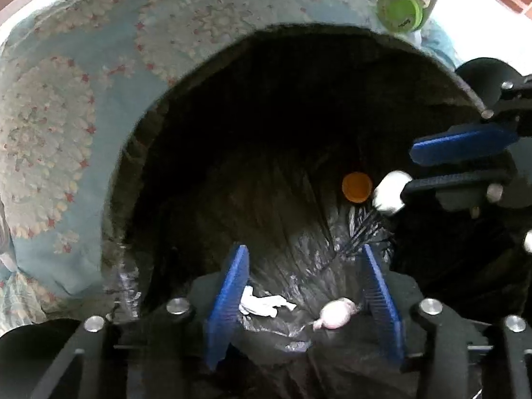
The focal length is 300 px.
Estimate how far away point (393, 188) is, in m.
0.15
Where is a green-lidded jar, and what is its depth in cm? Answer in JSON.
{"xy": [398, 11], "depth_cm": 37.4}
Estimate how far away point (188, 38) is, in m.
0.31
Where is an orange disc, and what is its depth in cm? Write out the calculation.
Pixel: (355, 186)
Edge pixels: (357, 171), (357, 203)
Size in the image = 203 - 171 = 32 px
Actual size ≈ 3.2 cm
Depth = focal length × actual size / size in the image = 300 × 3.2 / 32 = 30.0 cm
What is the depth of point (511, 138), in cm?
11.9
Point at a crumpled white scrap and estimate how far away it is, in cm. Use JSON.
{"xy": [263, 303], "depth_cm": 24.2}
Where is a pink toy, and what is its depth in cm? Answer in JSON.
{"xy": [336, 313], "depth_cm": 25.4}
